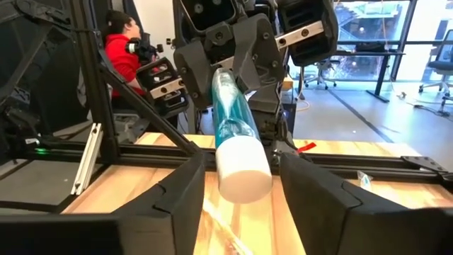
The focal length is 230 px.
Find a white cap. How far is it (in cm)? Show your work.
Pixel: (243, 165)
Edge pixels: (240, 136), (247, 202)
Span in pixels = sqrt((247 - 240)^2 + (202 - 136)^2) = 66 px
True span ≈ 2.7 cm
Distance = focal length * true span / span in pixels = 230 * 2.7 / 66 = 9.4 cm
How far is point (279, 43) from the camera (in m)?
0.200
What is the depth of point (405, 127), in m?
2.743
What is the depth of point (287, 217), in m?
0.391
